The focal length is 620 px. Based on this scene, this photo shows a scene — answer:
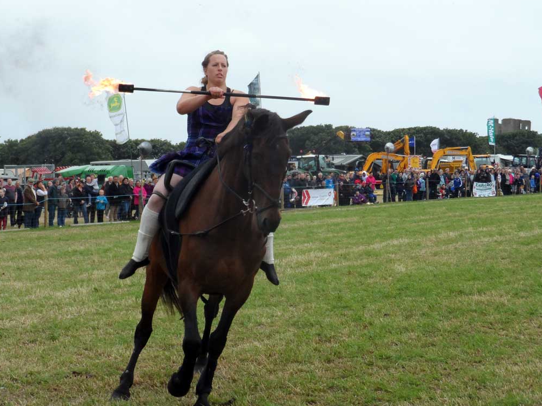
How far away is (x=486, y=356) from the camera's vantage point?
6351 mm

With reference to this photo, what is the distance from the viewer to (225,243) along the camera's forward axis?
192 inches

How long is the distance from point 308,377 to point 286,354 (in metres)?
0.74

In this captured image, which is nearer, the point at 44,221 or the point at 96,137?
the point at 44,221

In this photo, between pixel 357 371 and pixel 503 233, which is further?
pixel 503 233

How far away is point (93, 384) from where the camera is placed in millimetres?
5794

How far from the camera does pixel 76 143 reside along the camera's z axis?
71.4 m

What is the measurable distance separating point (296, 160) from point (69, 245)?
3274 cm

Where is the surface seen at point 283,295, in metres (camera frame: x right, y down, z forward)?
(0.19, 1.41, 9.58)

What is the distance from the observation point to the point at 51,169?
1795 inches

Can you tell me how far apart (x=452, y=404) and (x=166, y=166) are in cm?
336

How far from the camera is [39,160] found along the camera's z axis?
248ft

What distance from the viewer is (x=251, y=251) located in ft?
16.1

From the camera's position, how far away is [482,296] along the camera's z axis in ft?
29.9

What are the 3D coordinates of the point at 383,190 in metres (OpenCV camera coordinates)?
(6.34, -0.72, 35.45)

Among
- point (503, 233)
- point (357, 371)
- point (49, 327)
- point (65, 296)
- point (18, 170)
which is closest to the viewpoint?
point (357, 371)

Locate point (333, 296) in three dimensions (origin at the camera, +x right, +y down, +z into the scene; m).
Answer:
(0.94, 1.40, 9.44)

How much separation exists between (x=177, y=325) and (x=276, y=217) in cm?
405

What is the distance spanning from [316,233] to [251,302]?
9.41 meters

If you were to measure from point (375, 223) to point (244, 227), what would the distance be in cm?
1606

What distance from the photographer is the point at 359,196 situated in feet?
108

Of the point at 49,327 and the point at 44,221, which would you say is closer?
the point at 49,327

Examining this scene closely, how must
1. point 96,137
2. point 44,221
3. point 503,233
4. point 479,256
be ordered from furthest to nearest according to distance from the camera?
point 96,137
point 44,221
point 503,233
point 479,256
